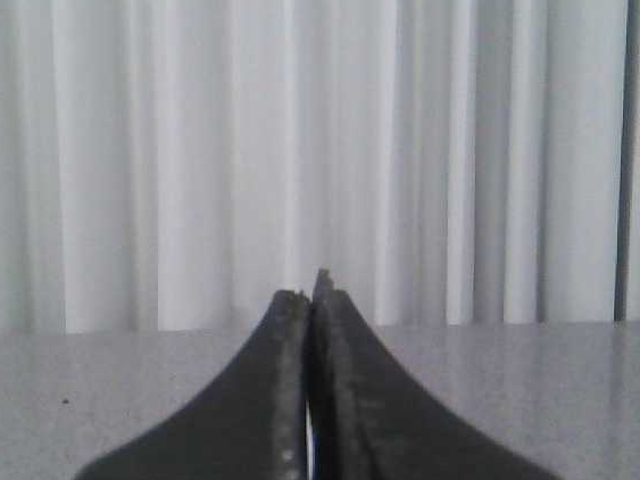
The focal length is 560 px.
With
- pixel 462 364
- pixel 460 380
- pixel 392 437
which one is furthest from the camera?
pixel 462 364

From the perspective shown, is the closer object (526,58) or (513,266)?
(526,58)

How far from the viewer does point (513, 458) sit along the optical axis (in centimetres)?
6.5

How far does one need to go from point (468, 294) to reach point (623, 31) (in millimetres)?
420

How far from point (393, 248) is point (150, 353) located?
354mm

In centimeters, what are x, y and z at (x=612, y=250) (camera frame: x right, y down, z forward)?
(41.7, 1.5, 81.0)

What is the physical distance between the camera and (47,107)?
2.481 feet

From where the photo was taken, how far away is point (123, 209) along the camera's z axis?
78.6 cm

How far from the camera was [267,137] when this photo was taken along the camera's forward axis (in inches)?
30.28

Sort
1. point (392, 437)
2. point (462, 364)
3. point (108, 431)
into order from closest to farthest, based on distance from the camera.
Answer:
1. point (392, 437)
2. point (108, 431)
3. point (462, 364)

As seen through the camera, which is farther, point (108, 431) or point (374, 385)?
point (108, 431)

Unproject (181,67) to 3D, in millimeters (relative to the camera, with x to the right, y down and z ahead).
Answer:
(-186, -230, 733)

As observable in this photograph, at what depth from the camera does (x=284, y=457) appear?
63mm

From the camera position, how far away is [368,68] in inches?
29.82

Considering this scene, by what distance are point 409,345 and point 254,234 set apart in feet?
0.858

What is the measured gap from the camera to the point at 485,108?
0.784 metres

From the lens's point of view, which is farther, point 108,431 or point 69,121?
point 69,121

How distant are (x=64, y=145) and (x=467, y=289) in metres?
0.596

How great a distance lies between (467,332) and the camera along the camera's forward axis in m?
0.788

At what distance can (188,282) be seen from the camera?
2.596ft

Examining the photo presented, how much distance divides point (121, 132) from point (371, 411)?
773 millimetres

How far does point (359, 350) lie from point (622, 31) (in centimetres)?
83.7

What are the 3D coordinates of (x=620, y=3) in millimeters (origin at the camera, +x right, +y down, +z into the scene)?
(408, -321, 749)
